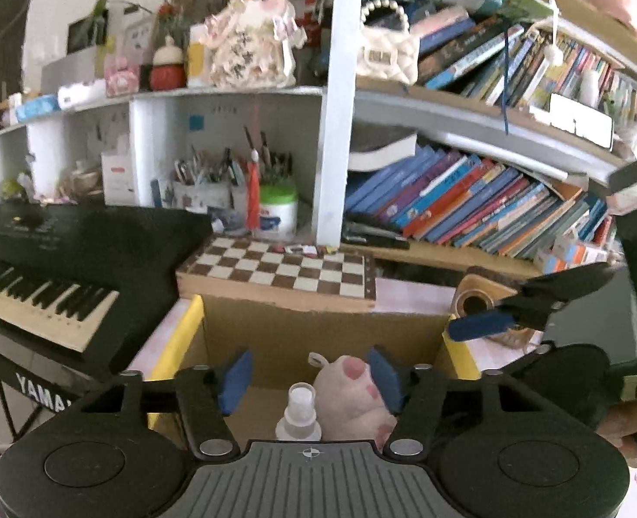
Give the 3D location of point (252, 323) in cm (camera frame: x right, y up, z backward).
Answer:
(-6.0, -5.8, -28.8)

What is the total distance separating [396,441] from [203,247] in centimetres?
50.2

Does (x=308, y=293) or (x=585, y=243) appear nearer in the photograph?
(x=308, y=293)

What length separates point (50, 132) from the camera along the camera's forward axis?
2.075 ft

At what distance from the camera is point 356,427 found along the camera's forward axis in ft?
0.77

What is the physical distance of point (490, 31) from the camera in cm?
40.3

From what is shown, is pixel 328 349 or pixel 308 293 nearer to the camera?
pixel 328 349

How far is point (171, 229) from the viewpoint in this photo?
532mm

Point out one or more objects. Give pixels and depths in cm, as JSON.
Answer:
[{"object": "bottle", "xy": [300, 413], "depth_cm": 19.1}, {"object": "black keyboard", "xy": [51, 256], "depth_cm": 45.0}, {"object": "plush toy", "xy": [353, 398], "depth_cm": 24.7}]

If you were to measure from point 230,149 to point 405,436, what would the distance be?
77.1 cm

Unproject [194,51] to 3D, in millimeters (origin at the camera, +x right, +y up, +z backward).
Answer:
(-219, 378, -468)

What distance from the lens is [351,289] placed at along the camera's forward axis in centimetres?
43.9

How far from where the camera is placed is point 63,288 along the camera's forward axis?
0.41 meters

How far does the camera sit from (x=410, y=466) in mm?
52

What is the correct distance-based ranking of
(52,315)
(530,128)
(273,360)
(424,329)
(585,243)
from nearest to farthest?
(424,329), (273,360), (52,315), (530,128), (585,243)

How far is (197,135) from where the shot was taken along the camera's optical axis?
30.41 inches

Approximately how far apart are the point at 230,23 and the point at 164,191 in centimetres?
42.3

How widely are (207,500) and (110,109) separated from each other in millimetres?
1058
